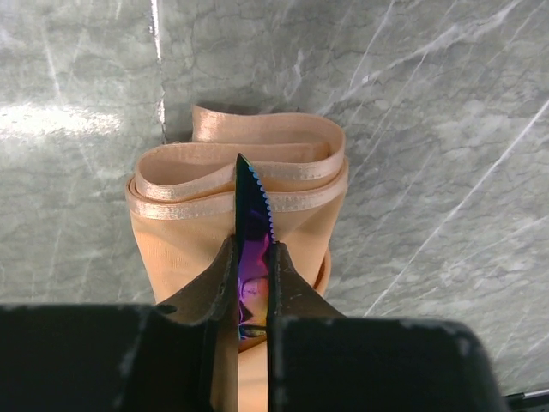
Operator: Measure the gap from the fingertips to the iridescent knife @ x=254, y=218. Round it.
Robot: 1 inch
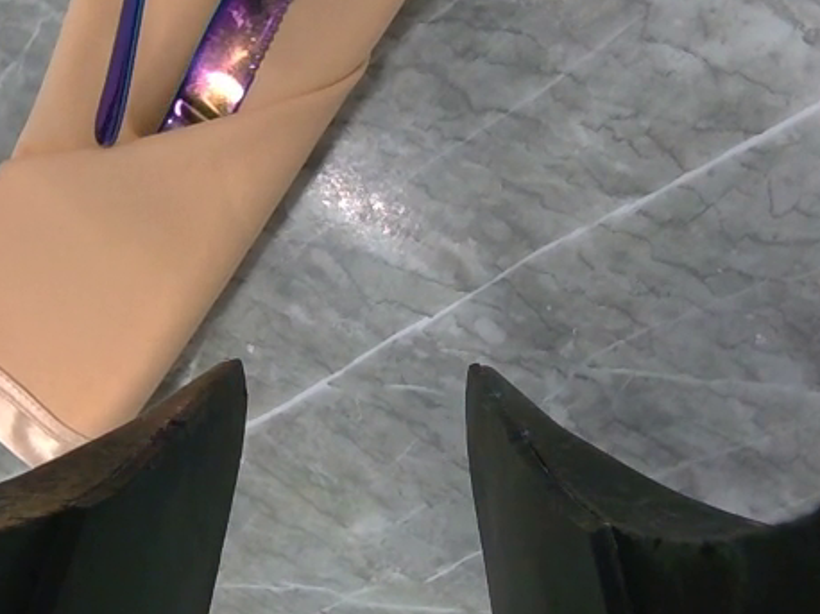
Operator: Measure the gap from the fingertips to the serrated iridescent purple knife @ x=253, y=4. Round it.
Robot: 5 inches
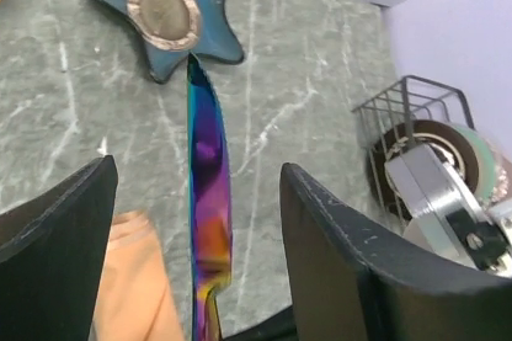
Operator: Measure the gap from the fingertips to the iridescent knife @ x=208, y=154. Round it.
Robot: 2 inches
